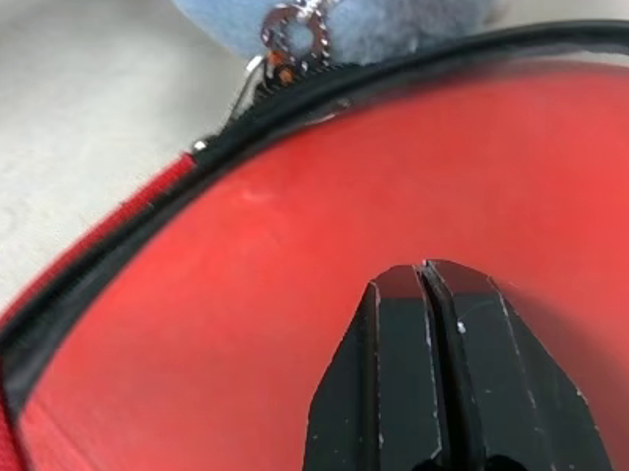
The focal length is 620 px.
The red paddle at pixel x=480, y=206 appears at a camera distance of 4.5 inches.
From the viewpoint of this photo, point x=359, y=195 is 4.7 inches away.
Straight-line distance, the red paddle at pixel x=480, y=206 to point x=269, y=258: 1.6 inches.
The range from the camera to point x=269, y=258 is 4.5 inches.
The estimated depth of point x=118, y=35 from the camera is 7.8 inches.
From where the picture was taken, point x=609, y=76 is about 5.0 inches away.
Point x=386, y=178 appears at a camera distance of 4.7 inches.
